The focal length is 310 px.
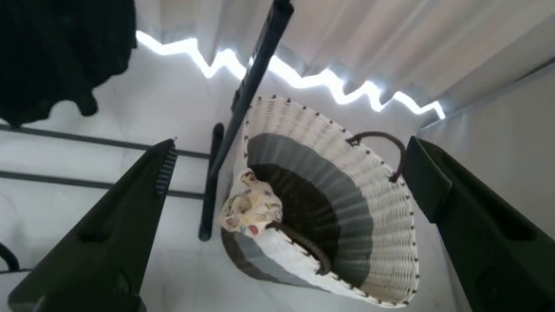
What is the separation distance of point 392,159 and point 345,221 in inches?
21.13

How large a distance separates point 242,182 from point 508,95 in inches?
44.14

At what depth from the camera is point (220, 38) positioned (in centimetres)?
108.4

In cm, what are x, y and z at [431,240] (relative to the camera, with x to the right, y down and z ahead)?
(62.1, 34.2, 124.7)

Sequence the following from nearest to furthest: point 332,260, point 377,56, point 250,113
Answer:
1. point 250,113
2. point 332,260
3. point 377,56

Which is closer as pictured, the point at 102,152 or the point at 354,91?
the point at 102,152

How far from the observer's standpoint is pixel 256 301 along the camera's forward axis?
3.091ft

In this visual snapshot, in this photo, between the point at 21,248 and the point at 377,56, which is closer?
the point at 21,248

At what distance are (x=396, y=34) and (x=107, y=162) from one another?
102.2cm

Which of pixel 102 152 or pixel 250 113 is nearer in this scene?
pixel 250 113

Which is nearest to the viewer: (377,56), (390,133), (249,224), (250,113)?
(249,224)

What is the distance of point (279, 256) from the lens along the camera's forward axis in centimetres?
63.0

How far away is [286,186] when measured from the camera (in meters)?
0.97

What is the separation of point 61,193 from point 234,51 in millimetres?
747

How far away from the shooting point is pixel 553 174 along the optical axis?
98.5 centimetres

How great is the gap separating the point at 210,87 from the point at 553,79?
117.9 centimetres

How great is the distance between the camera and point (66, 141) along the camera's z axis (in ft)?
2.99

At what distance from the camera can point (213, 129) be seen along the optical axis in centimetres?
108.9

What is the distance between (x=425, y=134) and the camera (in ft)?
4.74

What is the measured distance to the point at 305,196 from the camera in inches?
38.94

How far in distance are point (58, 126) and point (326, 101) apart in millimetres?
976

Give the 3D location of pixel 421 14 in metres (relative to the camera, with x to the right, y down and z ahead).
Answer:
(0.442, -0.434, 0.941)

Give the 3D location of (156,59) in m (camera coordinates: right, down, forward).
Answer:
(-0.444, -0.353, 1.096)
